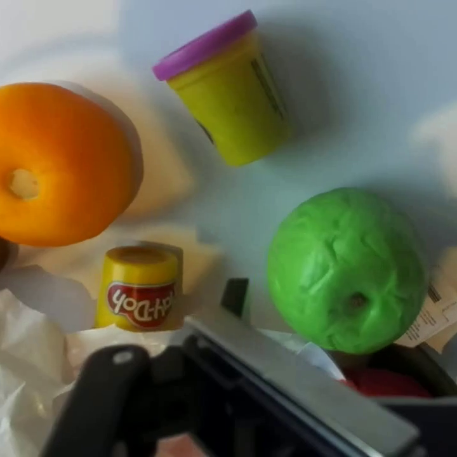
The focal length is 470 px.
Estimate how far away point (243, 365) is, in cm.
9.6
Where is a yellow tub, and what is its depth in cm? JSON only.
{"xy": [136, 289], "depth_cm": 23.7}
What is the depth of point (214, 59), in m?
0.187
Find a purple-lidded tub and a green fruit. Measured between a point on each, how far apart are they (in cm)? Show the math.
Purple-lidded tub: pixel (237, 105), depth: about 19.9 cm
Green fruit: pixel (345, 269), depth: about 19.8 cm
Gap in the image plane: about 8.4 cm
Depth gap = 19.9 - 19.8 = 0.1 cm
Straight-line distance = sqrt(gap in the image plane^2 + depth gap^2) = sqrt(8.4^2 + 0.1^2) = 8.4 cm
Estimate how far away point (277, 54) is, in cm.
23.1
